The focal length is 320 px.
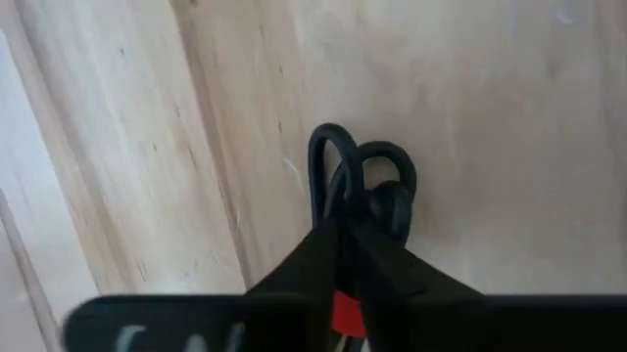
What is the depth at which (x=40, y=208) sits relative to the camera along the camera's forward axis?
6.02 inches

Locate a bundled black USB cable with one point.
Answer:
(362, 176)

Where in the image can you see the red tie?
(345, 312)

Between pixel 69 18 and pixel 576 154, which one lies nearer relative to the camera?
pixel 576 154

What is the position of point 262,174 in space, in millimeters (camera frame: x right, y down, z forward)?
(-20, -2, 118)

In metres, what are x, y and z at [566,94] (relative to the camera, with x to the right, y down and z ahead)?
(0.070, -0.024, 0.088)

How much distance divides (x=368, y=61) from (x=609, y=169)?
0.249ft

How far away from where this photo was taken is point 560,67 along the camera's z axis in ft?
0.284

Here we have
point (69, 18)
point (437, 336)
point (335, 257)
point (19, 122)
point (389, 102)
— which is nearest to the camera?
point (437, 336)

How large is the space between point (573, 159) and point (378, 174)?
0.183 ft

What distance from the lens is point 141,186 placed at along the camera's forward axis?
5.26 inches

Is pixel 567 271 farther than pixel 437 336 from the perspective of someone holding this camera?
Yes

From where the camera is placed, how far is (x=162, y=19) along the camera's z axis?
0.371 feet

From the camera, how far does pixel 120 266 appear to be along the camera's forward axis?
0.148 metres

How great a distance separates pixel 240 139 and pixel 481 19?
0.085 meters

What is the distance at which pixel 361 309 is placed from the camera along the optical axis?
0.304ft

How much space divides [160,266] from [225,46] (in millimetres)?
99

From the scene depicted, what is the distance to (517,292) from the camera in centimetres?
10.4

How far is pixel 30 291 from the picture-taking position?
170mm
